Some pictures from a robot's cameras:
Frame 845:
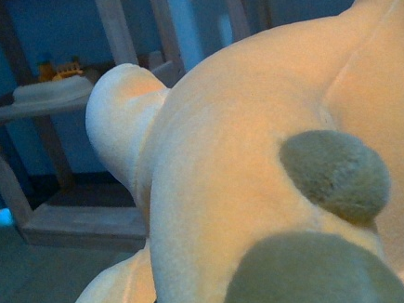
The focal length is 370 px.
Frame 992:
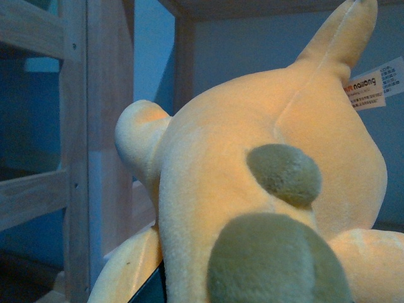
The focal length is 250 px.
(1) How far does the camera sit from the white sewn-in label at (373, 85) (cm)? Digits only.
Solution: 16.3
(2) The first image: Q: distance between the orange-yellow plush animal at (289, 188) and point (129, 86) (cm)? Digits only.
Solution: 10.4
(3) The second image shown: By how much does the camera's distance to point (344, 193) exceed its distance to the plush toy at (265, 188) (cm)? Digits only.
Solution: 4.4
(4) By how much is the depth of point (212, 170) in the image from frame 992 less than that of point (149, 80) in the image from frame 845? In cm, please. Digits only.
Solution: 8.8
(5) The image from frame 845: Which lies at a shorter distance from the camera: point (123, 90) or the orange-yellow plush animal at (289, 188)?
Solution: orange-yellow plush animal at (289, 188)
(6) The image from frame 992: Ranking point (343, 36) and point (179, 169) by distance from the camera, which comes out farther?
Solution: point (343, 36)
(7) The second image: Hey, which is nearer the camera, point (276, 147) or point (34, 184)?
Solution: point (276, 147)
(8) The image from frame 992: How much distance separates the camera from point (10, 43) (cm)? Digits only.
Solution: 43.2
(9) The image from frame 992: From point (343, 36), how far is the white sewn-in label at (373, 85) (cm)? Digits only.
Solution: 3.8
